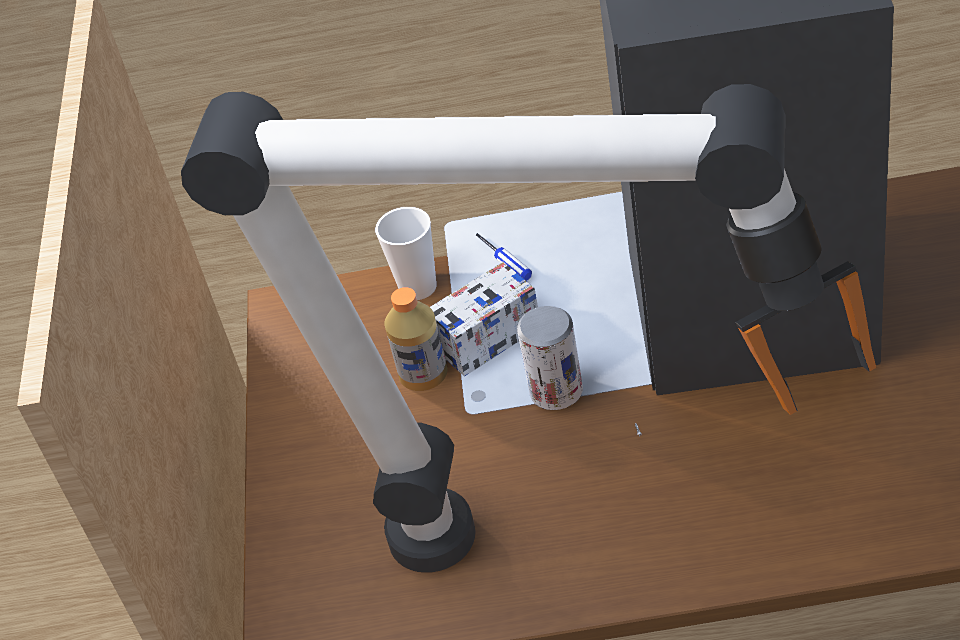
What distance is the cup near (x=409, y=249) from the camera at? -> about 2.08 m
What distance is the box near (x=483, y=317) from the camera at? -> about 2.01 m
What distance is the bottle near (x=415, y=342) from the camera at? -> about 1.98 m
